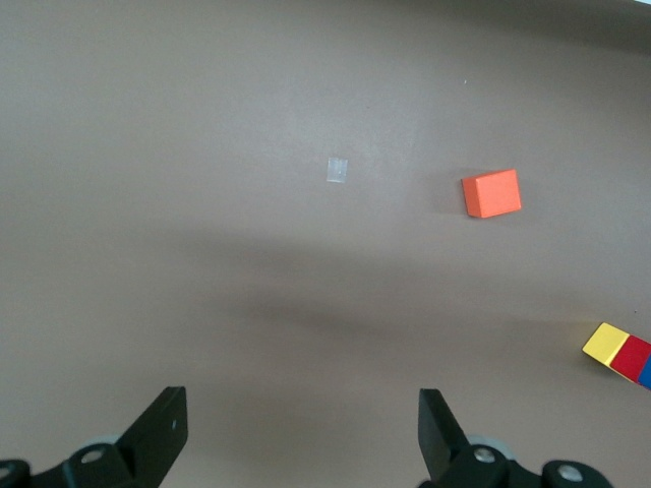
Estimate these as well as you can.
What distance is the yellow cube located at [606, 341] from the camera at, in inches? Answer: 20.4in.
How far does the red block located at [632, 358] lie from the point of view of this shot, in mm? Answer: 480mm.
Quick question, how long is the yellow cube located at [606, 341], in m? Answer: 0.050m.
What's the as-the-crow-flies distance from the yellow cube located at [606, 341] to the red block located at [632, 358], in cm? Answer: 4.1cm.
